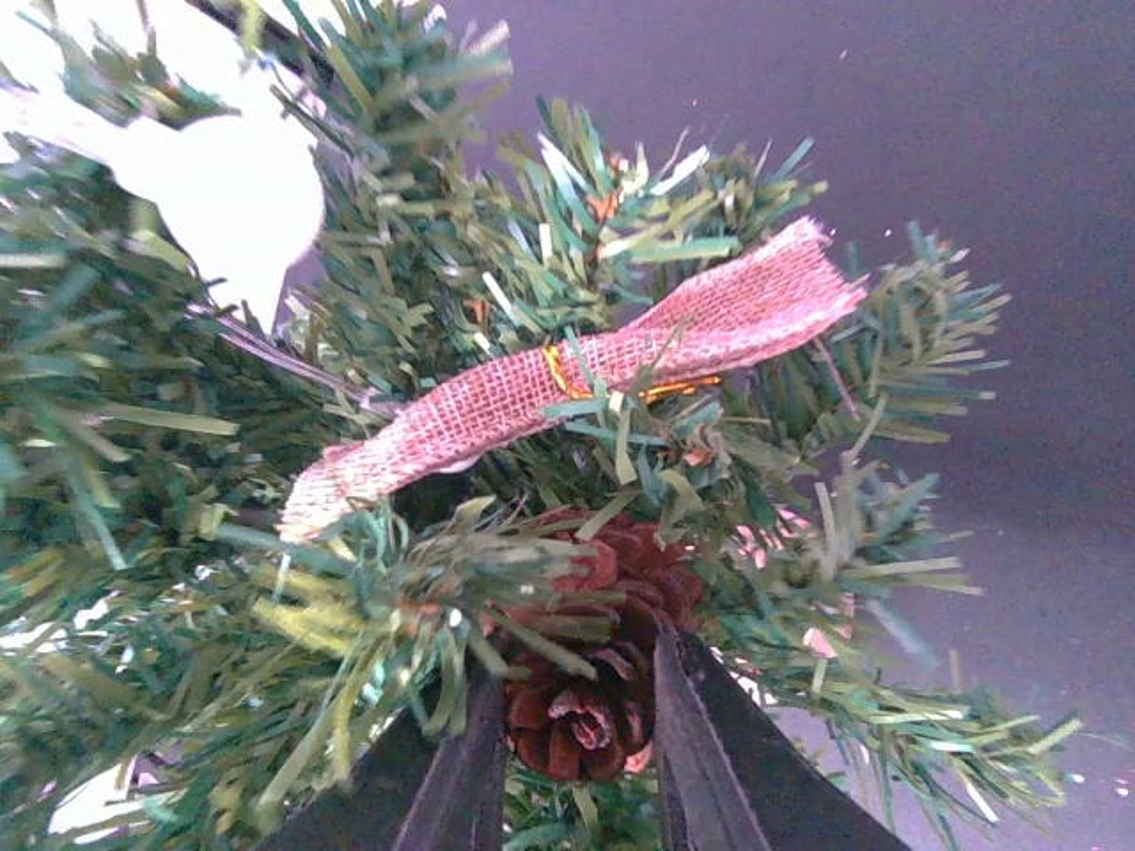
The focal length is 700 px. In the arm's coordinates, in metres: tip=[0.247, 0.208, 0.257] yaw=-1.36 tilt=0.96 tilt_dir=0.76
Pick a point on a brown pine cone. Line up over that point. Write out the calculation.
Brown pine cone: pixel (577, 727)
Spot straight below the gripper: (580, 669)
Gap right in the image ~ -0.003 m
Gap up in the image ~ -0.008 m
Image right, in the arm's axes = (cos(yaw), sin(yaw)) = (cos(-1.36), sin(-1.36)) = (0.209, -0.978)
Image up, in the arm's axes = (-sin(yaw), cos(yaw)) = (0.978, 0.209)
Move = gap right * image right + gap up * image up = -0.003 * (0.209, -0.978) + (-0.008) * (0.978, 0.209) = (-0.008, 0.001) m
Goal = tip + move = (0.247, 0.208) + (-0.008, 0.001) = (0.239, 0.209) m
Distance to move = sqrt((-0.008)**2 + 0.001**2) = 0.008 m
Lined up to begin with (within 0.02 m)? 0.008 < 0.02, so yes
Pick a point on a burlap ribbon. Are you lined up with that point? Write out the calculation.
Burlap ribbon: pixel (747, 311)
Spot straight below the gripper: (580, 669)
Gap right in the image ~ 0.015 m
Gap up in the image ~ 0.064 m
Image right, in the arm's axes = (cos(yaw), sin(yaw)) = (cos(-1.36), sin(-1.36)) = (0.209, -0.978)
Image up, in the arm's axes = (-sin(yaw), cos(yaw)) = (0.978, 0.209)
Move = gap right * image right + gap up * image up = 0.015 * (0.209, -0.978) + 0.064 * (0.978, 0.209) = (0.066, -0.001) m
Goal = tip + move = (0.247, 0.208) + (0.066, -0.001) = (0.313, 0.207) m
Distance to move = sqrt(0.066**2 + (-0.001)**2) = 0.066 m
Lined up (within 0.02 m)? 0.066 >= 0.02, so no
